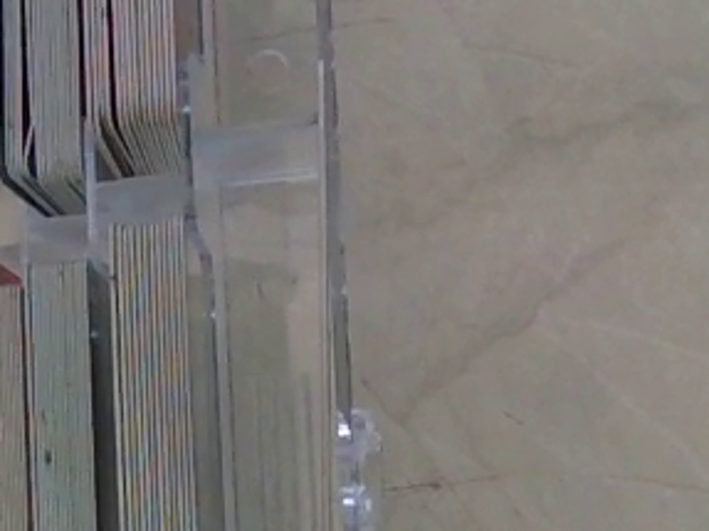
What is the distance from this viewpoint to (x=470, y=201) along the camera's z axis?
22.7 centimetres

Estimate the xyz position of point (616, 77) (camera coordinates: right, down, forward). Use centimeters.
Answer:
(5.9, -4.2, 22.5)

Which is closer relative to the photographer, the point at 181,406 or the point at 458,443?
the point at 181,406

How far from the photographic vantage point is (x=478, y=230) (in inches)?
8.89

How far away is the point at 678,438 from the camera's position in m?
0.212

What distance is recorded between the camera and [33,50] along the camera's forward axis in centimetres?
16.6

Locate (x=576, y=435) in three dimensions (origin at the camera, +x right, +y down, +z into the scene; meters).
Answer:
(0.049, 0.038, 0.216)

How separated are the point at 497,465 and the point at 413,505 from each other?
0.069 feet

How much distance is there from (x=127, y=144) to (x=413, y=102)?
0.092 m

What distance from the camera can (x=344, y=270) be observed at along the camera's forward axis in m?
0.229

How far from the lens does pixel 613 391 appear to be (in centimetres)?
21.6

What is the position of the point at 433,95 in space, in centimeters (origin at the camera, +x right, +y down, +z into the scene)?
(1.8, -3.9, 23.2)

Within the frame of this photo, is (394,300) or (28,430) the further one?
(394,300)

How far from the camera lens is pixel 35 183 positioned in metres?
0.168

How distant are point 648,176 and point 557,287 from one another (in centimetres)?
3.2

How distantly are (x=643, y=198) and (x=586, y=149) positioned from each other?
0.055 feet

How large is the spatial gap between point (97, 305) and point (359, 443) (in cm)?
8.4

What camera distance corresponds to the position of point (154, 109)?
0.491 ft

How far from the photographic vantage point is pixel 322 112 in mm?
231

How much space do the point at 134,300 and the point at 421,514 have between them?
0.095 metres
